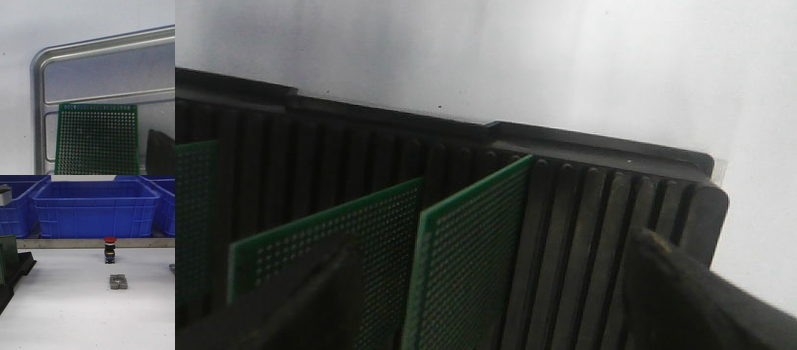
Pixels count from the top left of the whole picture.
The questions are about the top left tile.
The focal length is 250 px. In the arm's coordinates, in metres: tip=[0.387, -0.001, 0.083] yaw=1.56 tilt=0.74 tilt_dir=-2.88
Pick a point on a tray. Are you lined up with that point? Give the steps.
Tray: at (38, 121)
Spot straight below the gripper: (92, 161)
Offset right in the picture ≈ -0.042 m
Offset up in the picture ≈ 0.032 m
Picture right, in the arm's axes = (cos(yaw), sin(yaw)) = (cos(1.56), sin(1.56)) = (0.011, 1.000)
Picture up, in the arm's axes = (-sin(yaw), cos(yaw)) = (-1.000, 0.011)
Move = offset right × picture right + offset up × picture up = -0.042 × (0.011, 1.000) + 0.032 × (-1.000, 0.011) = (-0.032, -0.042) m
New position = tip + move = (0.387, -0.001) + (-0.032, -0.042) = (0.355, -0.043) m
Length of the move = √((-0.032)² + (-0.042)²) = 0.053 m
Lined up (within 0.02 m)? 0.053 ≥ 0.02, so no
